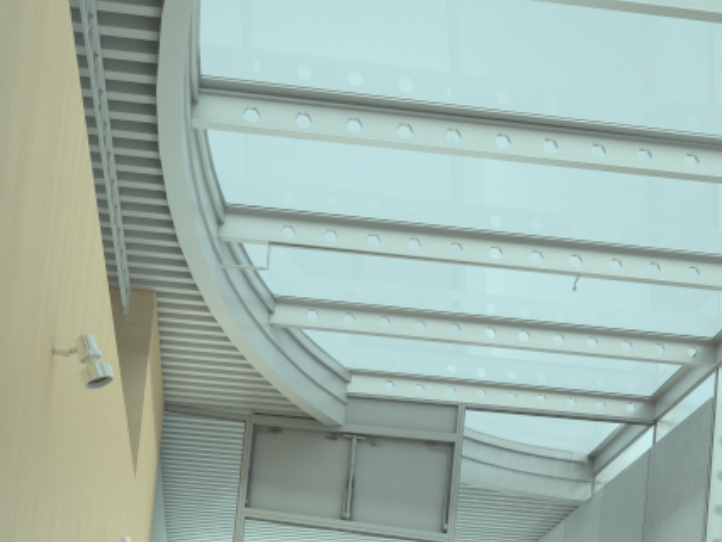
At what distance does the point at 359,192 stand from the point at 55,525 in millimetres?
5211

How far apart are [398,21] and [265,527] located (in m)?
6.19

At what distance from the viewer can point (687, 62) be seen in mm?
8877

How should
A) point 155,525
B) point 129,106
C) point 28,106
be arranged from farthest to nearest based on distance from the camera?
point 155,525, point 129,106, point 28,106

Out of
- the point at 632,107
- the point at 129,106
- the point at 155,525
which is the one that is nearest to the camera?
the point at 129,106

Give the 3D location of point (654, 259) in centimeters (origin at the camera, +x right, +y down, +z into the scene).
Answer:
(218, -9, 1130)

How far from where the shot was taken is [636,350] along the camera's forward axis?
12.9 meters

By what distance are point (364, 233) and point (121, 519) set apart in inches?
113

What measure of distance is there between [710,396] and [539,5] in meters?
5.47

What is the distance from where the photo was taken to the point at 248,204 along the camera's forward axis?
1093cm

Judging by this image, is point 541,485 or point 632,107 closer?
point 632,107

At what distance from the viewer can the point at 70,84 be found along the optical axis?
17.9 ft

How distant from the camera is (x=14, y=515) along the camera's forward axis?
15.3 feet

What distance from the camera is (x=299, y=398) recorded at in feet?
43.5

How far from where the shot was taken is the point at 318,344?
13.6 m

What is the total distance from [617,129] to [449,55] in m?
1.29

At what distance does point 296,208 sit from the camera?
1094 centimetres

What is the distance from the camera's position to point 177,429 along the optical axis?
45.5ft

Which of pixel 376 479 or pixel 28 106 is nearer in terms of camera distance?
pixel 28 106

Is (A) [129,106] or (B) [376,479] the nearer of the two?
(A) [129,106]

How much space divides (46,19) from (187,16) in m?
2.90

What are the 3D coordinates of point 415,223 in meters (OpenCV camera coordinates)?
(0.39, -0.31, 11.07)

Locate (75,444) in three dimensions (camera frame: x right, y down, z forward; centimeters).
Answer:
(-122, 71, 636)
